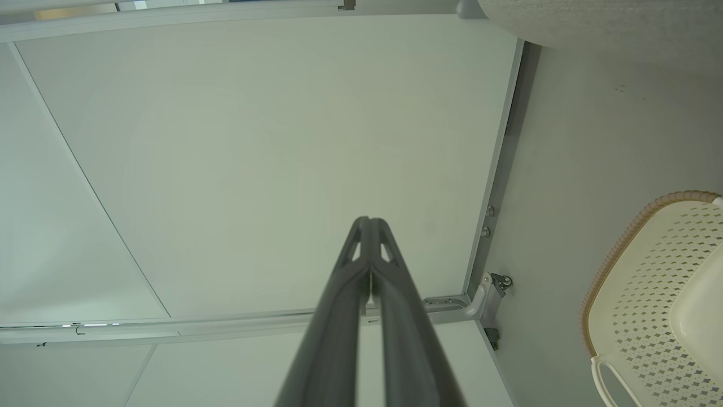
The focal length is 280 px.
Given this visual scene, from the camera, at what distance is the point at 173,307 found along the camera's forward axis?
1041mm

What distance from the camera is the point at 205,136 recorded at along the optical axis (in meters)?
0.72

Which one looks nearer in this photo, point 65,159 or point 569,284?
point 569,284

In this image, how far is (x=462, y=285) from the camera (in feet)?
3.53

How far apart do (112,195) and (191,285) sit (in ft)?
1.29

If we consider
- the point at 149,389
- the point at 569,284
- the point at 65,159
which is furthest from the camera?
the point at 149,389

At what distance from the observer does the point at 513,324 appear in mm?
888

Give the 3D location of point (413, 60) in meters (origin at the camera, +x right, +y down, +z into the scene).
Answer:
(0.125, -0.341, 0.662)

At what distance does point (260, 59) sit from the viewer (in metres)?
0.64

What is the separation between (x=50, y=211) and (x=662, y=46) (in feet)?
4.28

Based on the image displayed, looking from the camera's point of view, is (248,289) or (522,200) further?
(248,289)

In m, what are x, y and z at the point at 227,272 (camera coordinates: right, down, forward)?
(-0.469, 0.248, 0.966)

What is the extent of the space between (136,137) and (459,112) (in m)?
0.85

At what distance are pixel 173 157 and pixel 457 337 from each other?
102.4 cm

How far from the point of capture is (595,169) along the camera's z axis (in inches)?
21.61

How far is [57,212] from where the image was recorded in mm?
800

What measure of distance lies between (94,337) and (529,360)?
1.52 metres

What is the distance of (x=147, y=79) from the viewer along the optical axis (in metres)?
0.64

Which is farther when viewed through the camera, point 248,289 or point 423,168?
point 248,289

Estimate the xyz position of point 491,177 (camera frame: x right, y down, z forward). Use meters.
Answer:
(0.395, -0.074, 0.841)

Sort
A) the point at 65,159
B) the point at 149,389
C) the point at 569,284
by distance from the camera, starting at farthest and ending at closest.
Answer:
the point at 149,389, the point at 65,159, the point at 569,284

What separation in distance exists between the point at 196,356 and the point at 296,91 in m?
0.93

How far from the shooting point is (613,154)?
0.51 m
